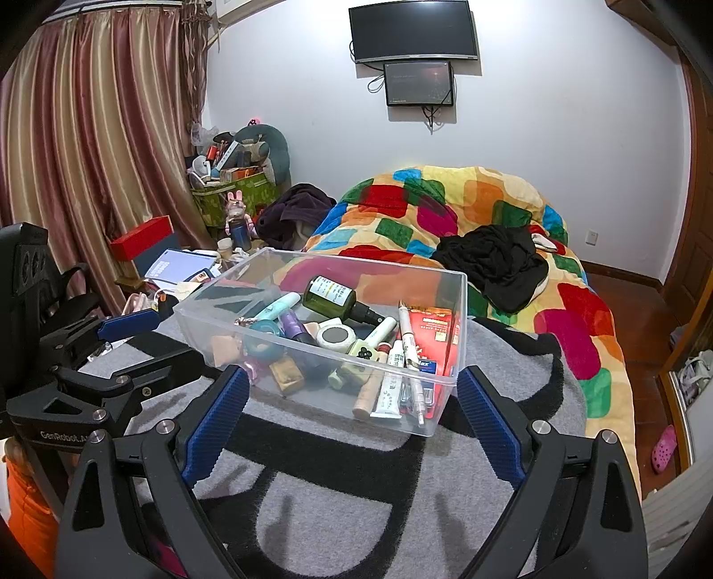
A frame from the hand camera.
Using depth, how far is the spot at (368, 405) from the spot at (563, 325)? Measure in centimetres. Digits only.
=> 46.6
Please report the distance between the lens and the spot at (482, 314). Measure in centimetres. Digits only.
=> 51.0
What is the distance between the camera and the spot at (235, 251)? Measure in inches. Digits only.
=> 43.1
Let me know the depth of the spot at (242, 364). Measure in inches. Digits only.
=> 8.9
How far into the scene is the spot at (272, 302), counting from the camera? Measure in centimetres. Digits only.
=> 34.4
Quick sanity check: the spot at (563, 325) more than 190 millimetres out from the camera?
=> Yep
